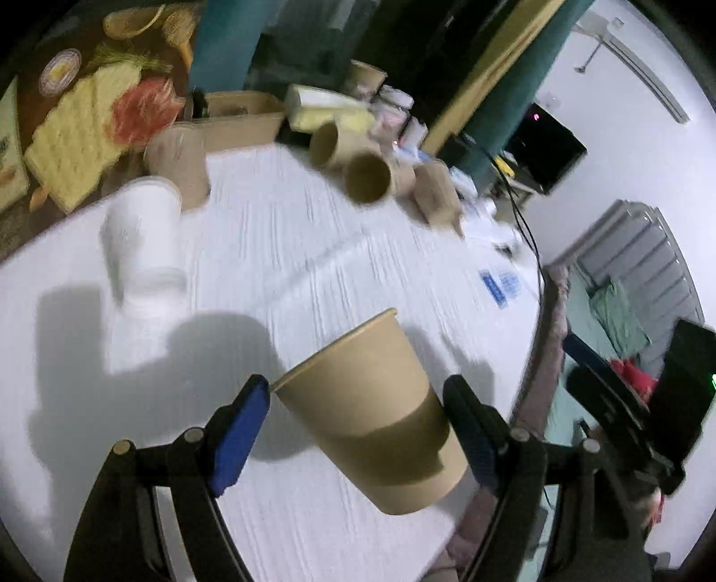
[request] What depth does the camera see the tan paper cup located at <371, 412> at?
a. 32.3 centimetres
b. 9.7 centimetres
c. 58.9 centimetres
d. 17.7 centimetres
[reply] b.
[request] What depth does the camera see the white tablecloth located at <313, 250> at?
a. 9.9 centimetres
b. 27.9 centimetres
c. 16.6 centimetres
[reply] b.
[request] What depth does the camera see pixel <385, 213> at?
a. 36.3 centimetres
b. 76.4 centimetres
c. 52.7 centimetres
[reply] a.
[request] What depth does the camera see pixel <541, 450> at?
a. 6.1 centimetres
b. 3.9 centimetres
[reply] a.
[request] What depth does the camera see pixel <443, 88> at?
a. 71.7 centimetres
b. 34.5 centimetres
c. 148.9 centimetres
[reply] a.
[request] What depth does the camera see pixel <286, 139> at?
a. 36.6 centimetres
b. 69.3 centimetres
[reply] a.
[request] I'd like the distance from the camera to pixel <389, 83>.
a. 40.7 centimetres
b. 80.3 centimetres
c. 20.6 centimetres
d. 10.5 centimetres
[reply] b.
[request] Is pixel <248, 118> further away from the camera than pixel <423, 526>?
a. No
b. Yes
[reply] b.
